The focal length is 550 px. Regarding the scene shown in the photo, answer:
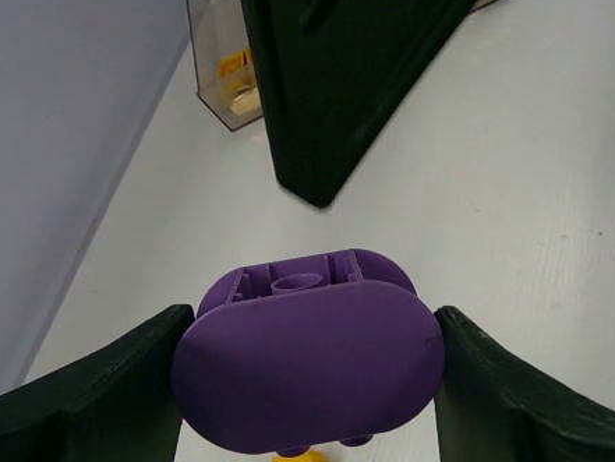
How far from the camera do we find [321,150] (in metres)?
0.107

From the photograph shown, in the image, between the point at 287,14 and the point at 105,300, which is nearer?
the point at 287,14

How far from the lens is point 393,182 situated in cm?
47.4

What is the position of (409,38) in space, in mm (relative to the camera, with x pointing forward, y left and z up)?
(99, -18, 34)

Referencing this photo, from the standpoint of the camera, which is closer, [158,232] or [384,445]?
[384,445]

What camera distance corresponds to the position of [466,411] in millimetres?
101

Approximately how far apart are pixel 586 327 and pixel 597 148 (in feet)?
0.466

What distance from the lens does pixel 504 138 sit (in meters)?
0.447

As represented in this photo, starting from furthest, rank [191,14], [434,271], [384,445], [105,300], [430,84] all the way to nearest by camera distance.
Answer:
1. [191,14]
2. [105,300]
3. [430,84]
4. [434,271]
5. [384,445]

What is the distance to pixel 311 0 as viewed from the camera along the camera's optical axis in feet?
0.322

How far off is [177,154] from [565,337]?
1.427 ft

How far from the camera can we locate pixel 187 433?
1.473 ft

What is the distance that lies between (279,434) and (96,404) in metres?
0.045

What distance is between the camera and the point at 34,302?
0.598m

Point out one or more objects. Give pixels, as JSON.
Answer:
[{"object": "orange-yellow brick", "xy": [228, 62]}]

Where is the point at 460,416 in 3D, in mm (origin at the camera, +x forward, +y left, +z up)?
(105, -30, -37)

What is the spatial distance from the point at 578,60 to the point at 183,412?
45.6 centimetres

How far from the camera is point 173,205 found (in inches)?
22.75
